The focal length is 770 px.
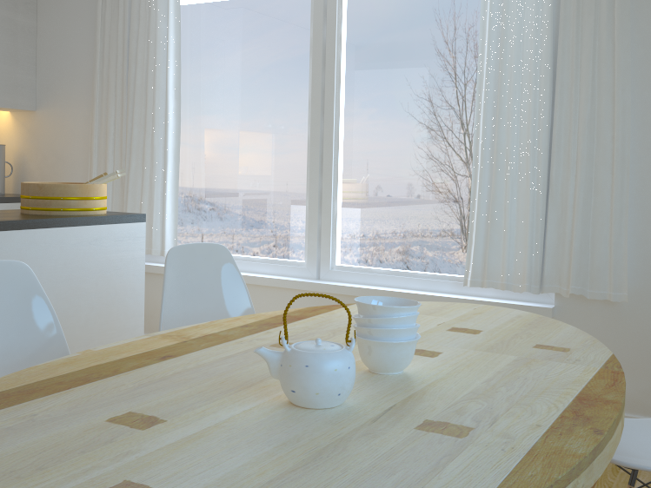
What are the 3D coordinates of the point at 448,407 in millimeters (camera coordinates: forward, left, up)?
(1485, -234, -312)

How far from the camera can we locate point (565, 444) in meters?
1.30

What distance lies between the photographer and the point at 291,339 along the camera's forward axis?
2.05 metres

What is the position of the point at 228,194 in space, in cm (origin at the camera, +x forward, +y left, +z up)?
(479, 61, 31)

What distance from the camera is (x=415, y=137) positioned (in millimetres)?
4142

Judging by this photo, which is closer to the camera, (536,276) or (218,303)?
(218,303)

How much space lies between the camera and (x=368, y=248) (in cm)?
433

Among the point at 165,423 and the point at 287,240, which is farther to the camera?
the point at 287,240

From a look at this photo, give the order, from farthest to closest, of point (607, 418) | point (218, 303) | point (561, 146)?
point (561, 146) → point (218, 303) → point (607, 418)

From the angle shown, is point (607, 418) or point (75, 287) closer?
point (607, 418)

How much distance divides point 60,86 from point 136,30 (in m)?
0.83

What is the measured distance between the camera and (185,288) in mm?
2744

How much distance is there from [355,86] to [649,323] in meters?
1.97

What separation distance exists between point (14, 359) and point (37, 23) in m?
3.92

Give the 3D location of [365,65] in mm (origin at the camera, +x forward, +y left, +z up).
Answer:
(4257, -224, 1000)

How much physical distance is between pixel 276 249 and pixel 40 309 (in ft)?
8.07

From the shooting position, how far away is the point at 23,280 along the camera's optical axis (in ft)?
7.28

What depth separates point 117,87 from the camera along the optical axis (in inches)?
195

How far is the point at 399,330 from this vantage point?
1.67m

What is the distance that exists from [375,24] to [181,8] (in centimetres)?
140

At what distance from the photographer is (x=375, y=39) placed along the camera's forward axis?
422cm

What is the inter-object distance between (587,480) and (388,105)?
10.4 feet

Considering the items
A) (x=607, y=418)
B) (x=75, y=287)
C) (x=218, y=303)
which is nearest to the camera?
(x=607, y=418)
